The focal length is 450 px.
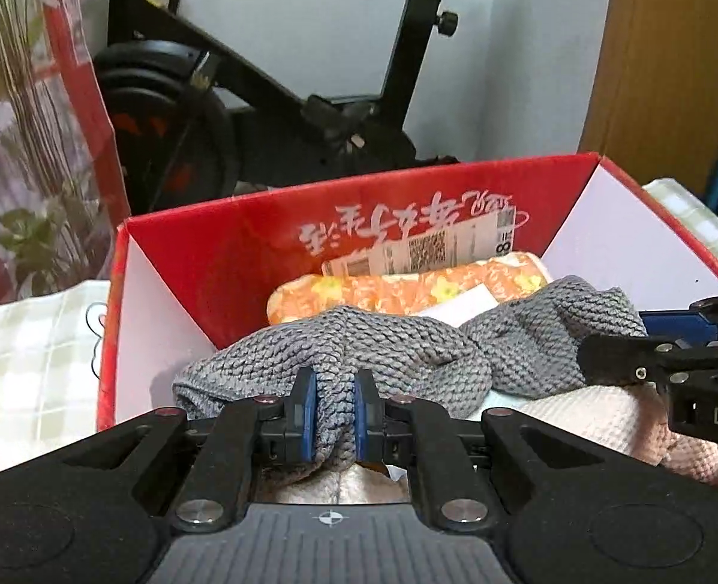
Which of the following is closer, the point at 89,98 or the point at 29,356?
the point at 29,356

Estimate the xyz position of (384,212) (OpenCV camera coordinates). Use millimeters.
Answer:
(14, -44, 248)

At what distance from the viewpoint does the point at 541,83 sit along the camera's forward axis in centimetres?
82.4

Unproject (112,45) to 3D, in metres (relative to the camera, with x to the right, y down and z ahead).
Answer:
(-0.503, -0.505, 0.719)

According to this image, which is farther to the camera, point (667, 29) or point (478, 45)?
point (478, 45)

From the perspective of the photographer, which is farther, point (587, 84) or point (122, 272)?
point (587, 84)

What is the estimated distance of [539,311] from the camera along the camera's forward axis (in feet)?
0.62

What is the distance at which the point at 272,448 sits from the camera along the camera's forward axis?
0.09 m

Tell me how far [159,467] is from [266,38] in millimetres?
1156

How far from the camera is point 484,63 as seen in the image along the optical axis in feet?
3.56

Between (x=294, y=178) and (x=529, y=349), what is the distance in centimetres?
92.3

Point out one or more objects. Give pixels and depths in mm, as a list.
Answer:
- grey chunky-knit cloth [400,347]: 168 mm
- orange flower-printed padded roll [400,287]: 256 mm

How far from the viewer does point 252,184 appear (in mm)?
1057

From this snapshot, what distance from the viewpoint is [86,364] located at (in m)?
0.29

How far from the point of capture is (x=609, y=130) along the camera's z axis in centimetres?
59.6

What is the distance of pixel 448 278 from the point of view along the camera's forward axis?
0.26m

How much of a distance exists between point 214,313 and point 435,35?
1.07 meters

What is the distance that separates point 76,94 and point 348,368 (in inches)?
29.64
